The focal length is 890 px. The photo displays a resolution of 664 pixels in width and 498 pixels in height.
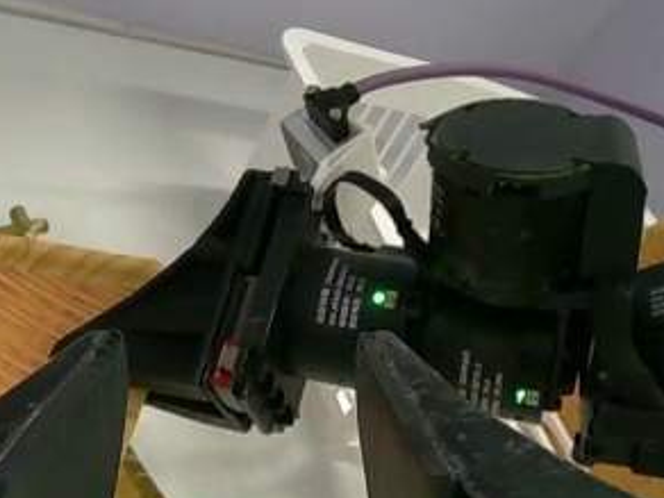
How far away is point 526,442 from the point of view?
0.319 ft

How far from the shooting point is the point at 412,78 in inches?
17.95

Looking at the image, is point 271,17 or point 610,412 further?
point 271,17

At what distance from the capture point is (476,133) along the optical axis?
29.6 cm

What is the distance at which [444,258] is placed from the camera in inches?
12.12

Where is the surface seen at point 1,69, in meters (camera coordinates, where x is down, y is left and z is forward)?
(-0.136, 0.250, 0.656)

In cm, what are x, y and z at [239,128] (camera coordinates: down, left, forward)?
(-10.5, 8.1, 77.0)

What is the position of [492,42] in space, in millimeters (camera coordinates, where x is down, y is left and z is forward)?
(-234, -180, 1019)

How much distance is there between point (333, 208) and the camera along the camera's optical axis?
1.237 ft

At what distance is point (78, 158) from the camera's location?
0.633m

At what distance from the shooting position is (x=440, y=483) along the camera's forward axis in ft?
0.272

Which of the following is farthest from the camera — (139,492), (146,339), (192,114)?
(192,114)

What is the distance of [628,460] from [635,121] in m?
0.773

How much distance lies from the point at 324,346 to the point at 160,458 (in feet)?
0.664

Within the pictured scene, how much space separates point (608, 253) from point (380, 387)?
0.193 meters

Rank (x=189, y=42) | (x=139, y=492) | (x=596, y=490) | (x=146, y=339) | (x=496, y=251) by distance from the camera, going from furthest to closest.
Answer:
(x=189, y=42)
(x=139, y=492)
(x=146, y=339)
(x=496, y=251)
(x=596, y=490)

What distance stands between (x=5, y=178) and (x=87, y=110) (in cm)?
11.8

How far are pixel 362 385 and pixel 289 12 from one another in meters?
0.776

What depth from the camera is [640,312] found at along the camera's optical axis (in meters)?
0.327

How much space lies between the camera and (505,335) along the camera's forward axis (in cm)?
31.2

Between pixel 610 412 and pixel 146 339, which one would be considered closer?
pixel 610 412

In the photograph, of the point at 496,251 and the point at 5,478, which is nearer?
the point at 5,478

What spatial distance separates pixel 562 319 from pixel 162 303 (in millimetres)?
154
